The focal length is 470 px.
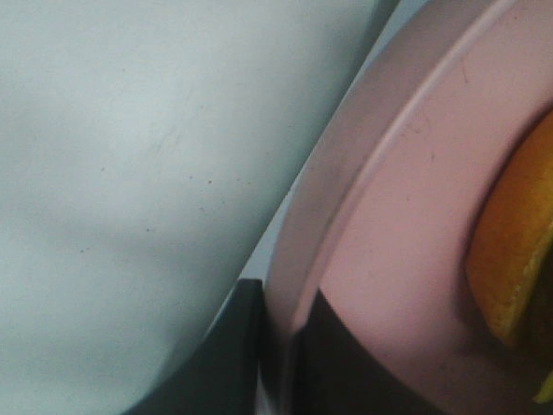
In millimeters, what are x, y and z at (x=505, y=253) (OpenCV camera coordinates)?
(64, 13, 132)

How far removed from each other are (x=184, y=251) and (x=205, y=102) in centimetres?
6.8

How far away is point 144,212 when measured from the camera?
195 millimetres

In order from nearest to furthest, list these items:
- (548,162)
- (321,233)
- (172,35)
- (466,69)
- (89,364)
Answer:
(321,233), (466,69), (548,162), (172,35), (89,364)

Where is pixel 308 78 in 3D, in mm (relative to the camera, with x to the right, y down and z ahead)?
(15, -59, 211)

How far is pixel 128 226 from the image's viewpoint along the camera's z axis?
19.3 centimetres

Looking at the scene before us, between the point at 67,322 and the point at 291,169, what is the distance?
11.8cm

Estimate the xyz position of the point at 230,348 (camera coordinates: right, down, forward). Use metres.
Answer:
(-0.008, 0.025, 0.084)

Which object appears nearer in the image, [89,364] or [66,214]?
[66,214]

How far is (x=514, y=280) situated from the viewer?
131mm

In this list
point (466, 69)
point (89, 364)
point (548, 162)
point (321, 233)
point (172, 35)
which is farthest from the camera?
point (89, 364)

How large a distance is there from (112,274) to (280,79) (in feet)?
0.362

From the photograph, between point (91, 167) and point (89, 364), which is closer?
point (91, 167)

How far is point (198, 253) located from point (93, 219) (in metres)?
0.051

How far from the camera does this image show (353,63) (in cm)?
22.2

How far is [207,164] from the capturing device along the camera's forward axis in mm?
202

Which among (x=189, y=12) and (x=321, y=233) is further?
(x=189, y=12)

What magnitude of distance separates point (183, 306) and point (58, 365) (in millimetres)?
56

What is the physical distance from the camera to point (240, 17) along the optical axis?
18.5 centimetres

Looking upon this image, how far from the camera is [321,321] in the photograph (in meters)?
0.093

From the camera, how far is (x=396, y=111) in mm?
74

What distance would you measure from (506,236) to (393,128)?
77 millimetres

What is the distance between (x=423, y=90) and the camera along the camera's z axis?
7.2cm
